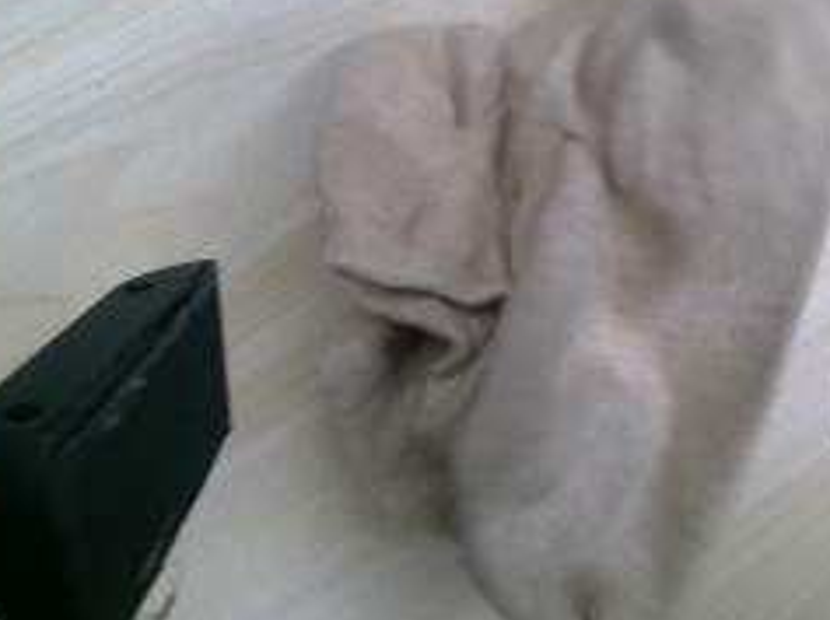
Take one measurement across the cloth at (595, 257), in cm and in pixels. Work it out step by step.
True size ≈ 10.6 cm
Edge pixels: (318, 188), (797, 308)
Apparent size = √((797 − 318)² + (308 − 188)²) = 494 px
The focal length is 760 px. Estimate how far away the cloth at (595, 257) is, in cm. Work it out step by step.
Distance from the camera = focal length × true size / apparent size = 760 × 10.6 / 494 = 16.3 cm
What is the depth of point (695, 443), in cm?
16.5
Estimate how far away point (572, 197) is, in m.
0.16
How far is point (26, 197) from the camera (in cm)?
16.8
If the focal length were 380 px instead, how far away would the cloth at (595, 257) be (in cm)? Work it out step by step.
Distance from the camera = focal length × true size / apparent size = 380 × 10.6 / 494 = 8.2 cm
